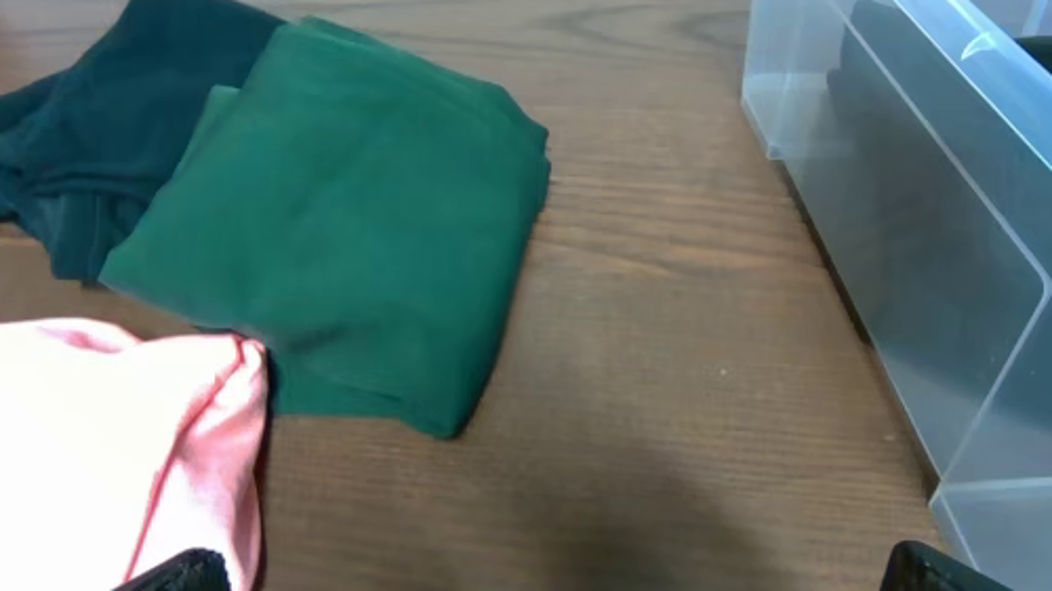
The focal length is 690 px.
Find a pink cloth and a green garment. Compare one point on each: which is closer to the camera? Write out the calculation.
Pink cloth: pixel (59, 434), depth ~ 20.1 cm
Green garment: pixel (331, 234), depth ~ 23.8 cm
Depths: 20.1 < 23.8
Closer: pink cloth
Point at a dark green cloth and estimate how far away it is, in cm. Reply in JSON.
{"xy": [83, 137], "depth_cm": 32.7}
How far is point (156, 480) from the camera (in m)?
0.193
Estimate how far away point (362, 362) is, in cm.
24.3
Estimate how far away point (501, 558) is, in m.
0.225
